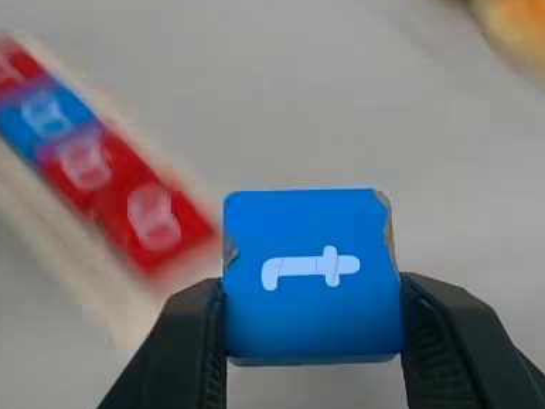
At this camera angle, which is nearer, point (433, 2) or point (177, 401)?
point (177, 401)

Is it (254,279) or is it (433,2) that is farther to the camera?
(433,2)

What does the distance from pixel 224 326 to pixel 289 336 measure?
1.1 centimetres

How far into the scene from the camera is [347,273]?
0.094 m

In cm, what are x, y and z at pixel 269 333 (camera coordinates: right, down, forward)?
(-0.1, 2.1, 8.9)

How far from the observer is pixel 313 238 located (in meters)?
0.098

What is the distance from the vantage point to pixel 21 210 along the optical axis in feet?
0.601

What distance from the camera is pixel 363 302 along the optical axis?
3.62 inches

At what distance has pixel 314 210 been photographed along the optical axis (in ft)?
0.333

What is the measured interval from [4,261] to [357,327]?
126mm

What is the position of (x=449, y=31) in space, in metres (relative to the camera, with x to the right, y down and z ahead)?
(0.086, -0.084, 0.279)

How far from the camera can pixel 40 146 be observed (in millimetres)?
193

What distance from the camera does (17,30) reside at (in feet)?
0.783

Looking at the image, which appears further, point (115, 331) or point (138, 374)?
point (115, 331)

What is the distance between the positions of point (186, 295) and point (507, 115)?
0.662 feet

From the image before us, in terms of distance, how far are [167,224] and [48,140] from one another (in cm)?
5.5

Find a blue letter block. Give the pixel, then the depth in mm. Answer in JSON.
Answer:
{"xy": [309, 273], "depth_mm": 94}

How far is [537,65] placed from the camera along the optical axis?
0.883ft
